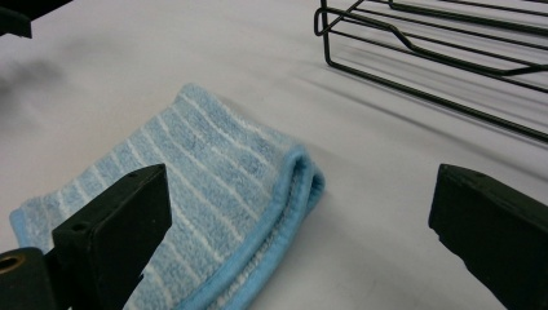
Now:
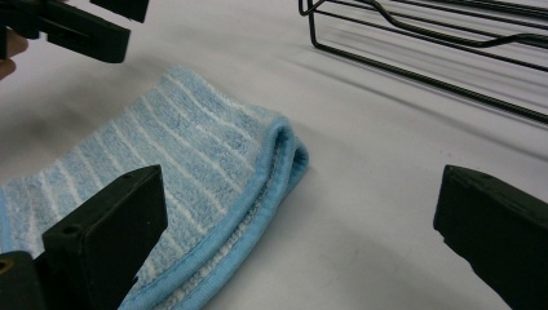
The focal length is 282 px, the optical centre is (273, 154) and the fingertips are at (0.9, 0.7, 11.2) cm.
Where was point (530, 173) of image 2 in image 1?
out of view
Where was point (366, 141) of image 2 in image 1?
[382, 165]
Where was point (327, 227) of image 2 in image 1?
[344, 256]
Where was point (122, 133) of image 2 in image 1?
[138, 153]
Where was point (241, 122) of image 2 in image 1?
[256, 145]
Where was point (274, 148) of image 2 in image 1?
[291, 176]
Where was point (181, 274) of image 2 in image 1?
[198, 304]
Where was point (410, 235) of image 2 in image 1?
[429, 266]
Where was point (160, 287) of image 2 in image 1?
out of view
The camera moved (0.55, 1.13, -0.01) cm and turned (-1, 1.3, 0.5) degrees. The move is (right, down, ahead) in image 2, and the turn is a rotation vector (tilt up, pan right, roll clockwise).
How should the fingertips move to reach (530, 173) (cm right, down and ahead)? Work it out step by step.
Match in image 1: out of view, so can't triangulate
Estimated depth ≈ 14.7 cm
Right of the camera = (x - centre x) · depth / focal length = (530 - 273) · 14.7 / 282 = 13.4 cm
Down from the camera = (y - centre y) · depth / focal length = (173 - 154) · 14.7 / 282 = 1.0 cm
From the fingertips = (right, down, depth) - fingertips = (13.4, 1.0, 14.7) - (0.9, 0.7, 11.2) = (12.5, 0.3, 3.5) cm
Would the fingertips close on that exact spot? no
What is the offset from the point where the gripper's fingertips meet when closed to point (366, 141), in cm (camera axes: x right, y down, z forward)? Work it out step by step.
Match in image 1: (382, 165)
Lens distortion: small
Without the rotation = (382, 165) rotated by (1, -1.3, -0.5) degrees = (375, 159)
Shift in y = 159 - 141 = 18 px
Pixels from centre = 159 - 154 = 5 px
Depth = (focal length · move down - pixels from centre · move ahead) / shift = (282 · 1.13 - 5 · (-0.01)) / 18 = (318.66 - (-0.05)) / 18 = 318.71 / 18 = 17.7 cm
Right of the camera = (x - centre x) · depth / focal length = (366 - 273) · 17.7 / 282 = 5.8 cm
Down from the camera = (y - centre y) · depth / focal length = (141 - 154) · 17.7 / 282 = -0.8 cm
From the fingertips = (right, down, depth) - fingertips = (5.8, -0.8, 17.7) - (0.9, 0.7, 11.2) = (4.9, -1.5, 6.5) cm
Would the fingertips close on that exact spot? no
